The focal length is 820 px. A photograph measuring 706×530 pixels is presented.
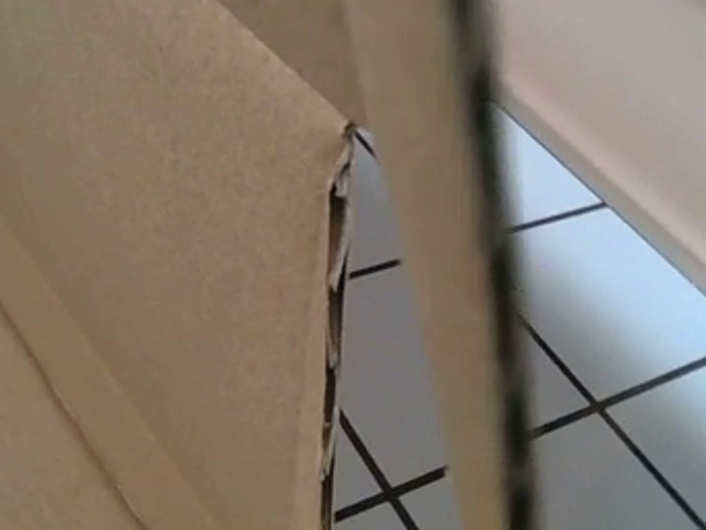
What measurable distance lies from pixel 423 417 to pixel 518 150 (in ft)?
0.656

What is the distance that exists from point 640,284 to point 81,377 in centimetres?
26.5

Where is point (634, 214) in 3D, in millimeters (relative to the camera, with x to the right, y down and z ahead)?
(144, -26, 434)

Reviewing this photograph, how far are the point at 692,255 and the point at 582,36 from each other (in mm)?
141

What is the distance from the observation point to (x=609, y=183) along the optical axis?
450 mm

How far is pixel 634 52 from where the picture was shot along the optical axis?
0.446 meters

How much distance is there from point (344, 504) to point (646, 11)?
306mm

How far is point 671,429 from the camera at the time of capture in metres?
0.330

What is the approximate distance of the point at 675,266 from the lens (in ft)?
1.338

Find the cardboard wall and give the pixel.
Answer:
(150, 208)

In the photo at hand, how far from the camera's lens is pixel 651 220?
17.00 inches

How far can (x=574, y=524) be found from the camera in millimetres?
289

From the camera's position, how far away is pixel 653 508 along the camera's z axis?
0.301 metres

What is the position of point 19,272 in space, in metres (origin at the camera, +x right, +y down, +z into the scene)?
(-0.103, 0.002, 0.245)

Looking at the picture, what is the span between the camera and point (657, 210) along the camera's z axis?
438 millimetres
